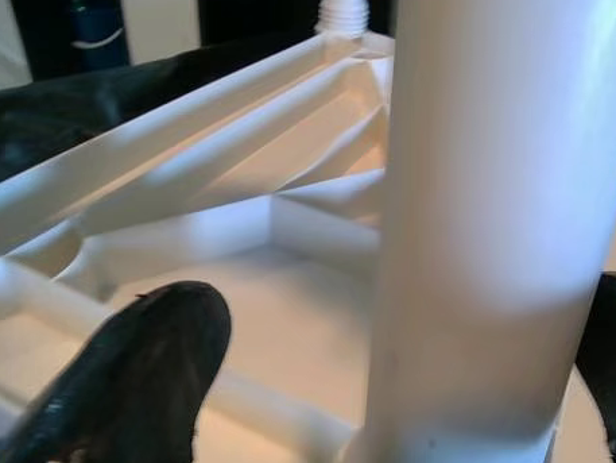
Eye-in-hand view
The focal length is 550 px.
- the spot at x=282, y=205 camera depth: 28 cm
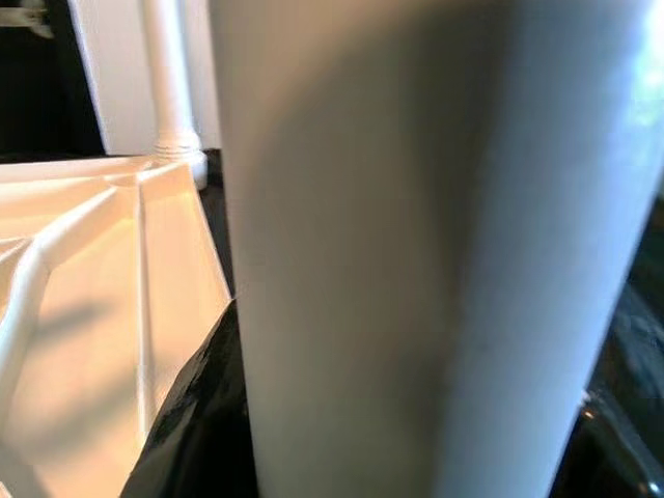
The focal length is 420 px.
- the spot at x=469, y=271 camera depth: 5 cm
